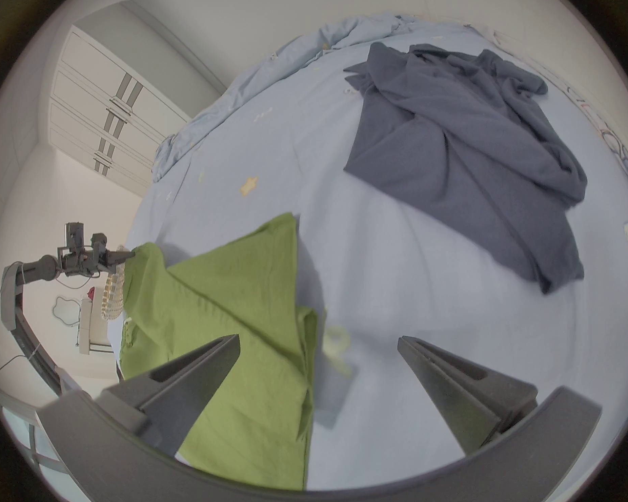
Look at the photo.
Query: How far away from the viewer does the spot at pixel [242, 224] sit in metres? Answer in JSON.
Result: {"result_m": 0.208}
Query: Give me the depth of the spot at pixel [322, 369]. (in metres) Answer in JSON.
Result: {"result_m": 0.111}
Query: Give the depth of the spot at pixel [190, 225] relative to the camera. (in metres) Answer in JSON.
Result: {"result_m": 0.285}
